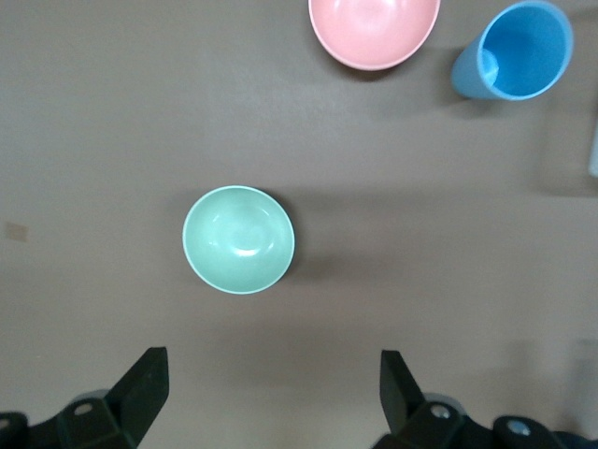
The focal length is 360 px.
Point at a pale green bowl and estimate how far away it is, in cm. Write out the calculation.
Position in the image: (237, 231)
Edges: (199, 200), (278, 279)
Apparent size = √((278 - 199)² + (279 - 200)²) = 112 px
True size ≈ 13.7 cm
Distance from the camera = focal length · true size / apparent size = 360 · 13.7 / 112 = 44.0 cm
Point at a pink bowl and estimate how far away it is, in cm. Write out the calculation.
Position in the image: (370, 35)
Edges: (317, 35), (428, 35)
Apparent size = 428 - 317 = 111 px
True size ≈ 11.6 cm
Distance from the camera = focal length · true size / apparent size = 360 · 11.6 / 111 = 37.6 cm
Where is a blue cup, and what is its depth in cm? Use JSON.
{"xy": [516, 60], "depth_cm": 39.0}
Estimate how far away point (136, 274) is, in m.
0.503
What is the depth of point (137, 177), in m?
0.472
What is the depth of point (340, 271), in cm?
49.3
